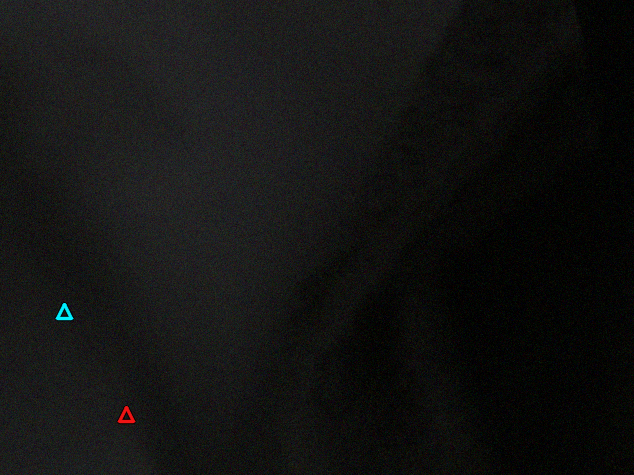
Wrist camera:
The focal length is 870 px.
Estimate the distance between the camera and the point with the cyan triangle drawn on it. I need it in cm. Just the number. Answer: 17.0
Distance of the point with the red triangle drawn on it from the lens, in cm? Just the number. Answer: 15.8
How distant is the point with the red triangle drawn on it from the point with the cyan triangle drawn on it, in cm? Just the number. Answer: 2.6
